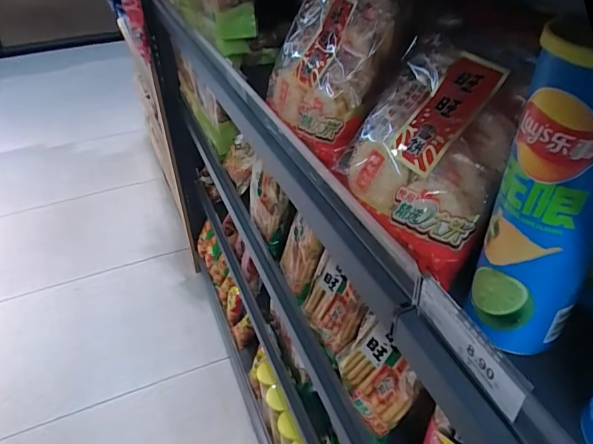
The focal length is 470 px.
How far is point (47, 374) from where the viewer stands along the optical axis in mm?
1536

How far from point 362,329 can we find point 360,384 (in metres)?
0.070

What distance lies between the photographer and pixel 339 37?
47.8 centimetres

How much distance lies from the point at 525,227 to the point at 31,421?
5.095 ft

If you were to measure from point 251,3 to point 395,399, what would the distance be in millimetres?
550

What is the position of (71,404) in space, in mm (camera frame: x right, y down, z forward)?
(-686, 556, 1420)

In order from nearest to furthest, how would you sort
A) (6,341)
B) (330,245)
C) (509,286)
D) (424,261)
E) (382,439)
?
1. (509,286)
2. (424,261)
3. (382,439)
4. (330,245)
5. (6,341)

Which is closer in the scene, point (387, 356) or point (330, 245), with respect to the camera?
point (387, 356)

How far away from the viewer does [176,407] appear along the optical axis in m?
1.451

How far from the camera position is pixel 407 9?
42.5cm

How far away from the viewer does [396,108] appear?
41.7 centimetres

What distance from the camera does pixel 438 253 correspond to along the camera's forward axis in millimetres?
365

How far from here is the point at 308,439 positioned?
904mm

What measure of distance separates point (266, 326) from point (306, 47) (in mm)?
705

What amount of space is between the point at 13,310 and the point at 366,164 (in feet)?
5.532

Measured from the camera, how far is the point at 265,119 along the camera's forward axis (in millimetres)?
623

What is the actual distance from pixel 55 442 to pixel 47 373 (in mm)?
253

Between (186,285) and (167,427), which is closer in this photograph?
(167,427)

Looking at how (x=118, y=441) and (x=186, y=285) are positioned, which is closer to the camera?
(x=118, y=441)

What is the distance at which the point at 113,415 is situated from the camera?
4.598 feet

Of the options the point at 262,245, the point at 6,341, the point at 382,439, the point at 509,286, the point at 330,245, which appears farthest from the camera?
the point at 6,341

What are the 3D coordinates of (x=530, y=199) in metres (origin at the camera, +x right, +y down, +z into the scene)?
(0.131, -0.012, 0.261)

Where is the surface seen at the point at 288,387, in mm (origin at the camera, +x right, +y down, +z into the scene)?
(-16, 338, 951)
